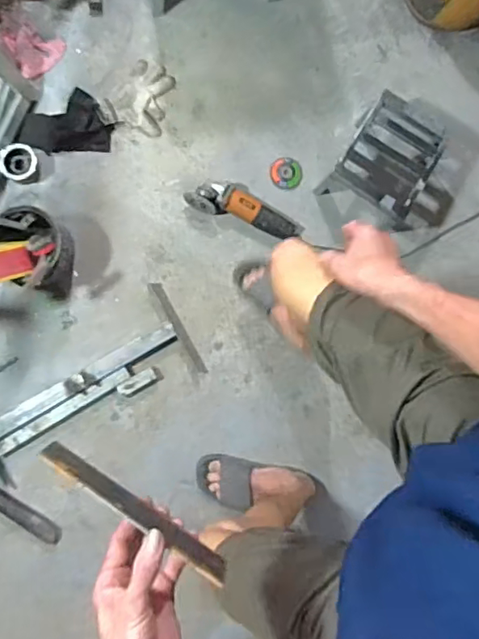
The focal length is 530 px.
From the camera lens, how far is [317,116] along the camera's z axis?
136.0 cm

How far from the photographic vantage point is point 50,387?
4.146 feet

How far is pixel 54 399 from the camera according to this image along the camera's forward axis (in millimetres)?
1257

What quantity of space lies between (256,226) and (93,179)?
1.441 feet

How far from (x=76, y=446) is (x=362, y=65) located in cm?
125.5

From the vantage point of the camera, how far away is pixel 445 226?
4.727 ft

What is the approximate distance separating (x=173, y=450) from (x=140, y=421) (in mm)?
103

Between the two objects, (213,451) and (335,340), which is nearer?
(335,340)

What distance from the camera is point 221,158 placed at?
4.379 feet

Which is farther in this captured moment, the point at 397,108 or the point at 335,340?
the point at 397,108

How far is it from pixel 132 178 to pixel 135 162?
0.136 feet

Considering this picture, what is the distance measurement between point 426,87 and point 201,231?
0.757 metres

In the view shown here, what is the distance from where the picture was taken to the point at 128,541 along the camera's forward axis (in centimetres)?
56.2

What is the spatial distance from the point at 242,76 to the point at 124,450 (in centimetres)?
99.3

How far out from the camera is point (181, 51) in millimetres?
1310

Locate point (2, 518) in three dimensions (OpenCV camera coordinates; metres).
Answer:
(-0.562, 0.444, 1.300)

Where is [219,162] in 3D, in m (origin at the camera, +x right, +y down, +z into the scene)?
(-0.056, -0.417, 1.333)

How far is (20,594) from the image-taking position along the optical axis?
1320 mm

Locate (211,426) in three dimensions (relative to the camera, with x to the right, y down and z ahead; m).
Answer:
(-0.078, 0.238, 1.361)

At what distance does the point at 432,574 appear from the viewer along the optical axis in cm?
31.2
